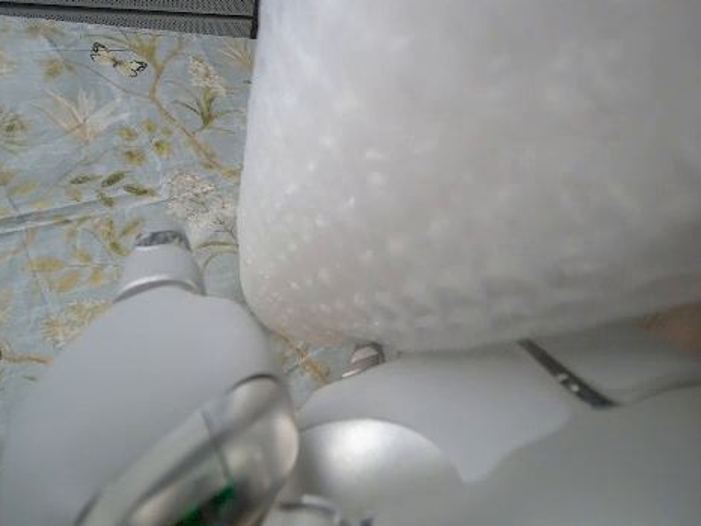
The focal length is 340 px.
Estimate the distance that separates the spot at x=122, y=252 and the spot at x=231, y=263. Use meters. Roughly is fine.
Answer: 0.15
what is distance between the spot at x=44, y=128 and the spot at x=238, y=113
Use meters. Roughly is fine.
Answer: 0.32
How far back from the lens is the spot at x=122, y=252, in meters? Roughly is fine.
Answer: 0.50
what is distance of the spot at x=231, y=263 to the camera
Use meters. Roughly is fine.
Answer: 0.56
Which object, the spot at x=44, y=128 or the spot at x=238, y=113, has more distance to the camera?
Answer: spot at x=238, y=113
